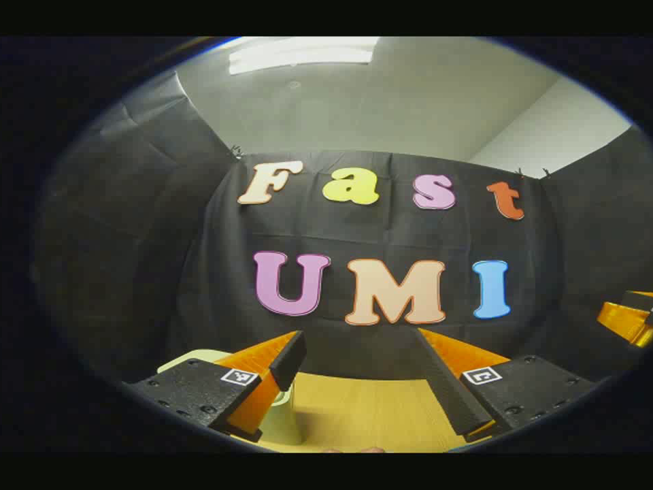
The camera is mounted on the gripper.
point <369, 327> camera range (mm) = 658
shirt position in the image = Not found.
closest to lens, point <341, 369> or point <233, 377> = point <233, 377>
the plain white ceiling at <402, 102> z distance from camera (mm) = 1594
